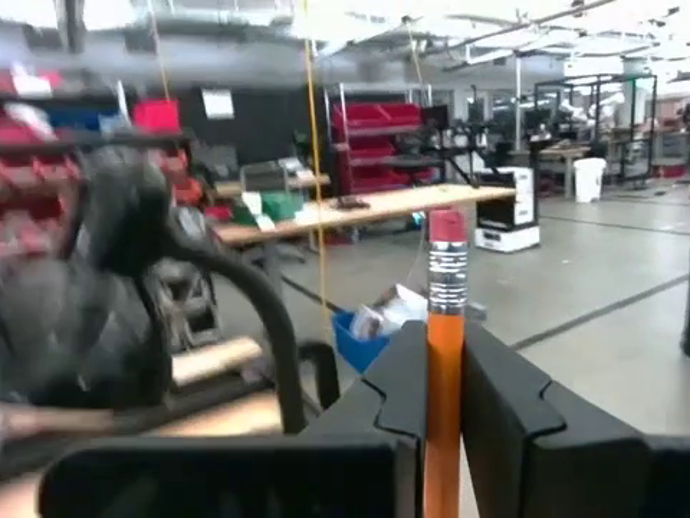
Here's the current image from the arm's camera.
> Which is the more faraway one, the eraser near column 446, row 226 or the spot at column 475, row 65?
The spot at column 475, row 65.
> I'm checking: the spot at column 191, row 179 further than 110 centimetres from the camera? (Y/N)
Y.
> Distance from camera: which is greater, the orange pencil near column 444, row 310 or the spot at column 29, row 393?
The spot at column 29, row 393.
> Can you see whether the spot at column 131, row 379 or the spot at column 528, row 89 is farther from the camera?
The spot at column 528, row 89.
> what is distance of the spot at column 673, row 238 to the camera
392 centimetres.
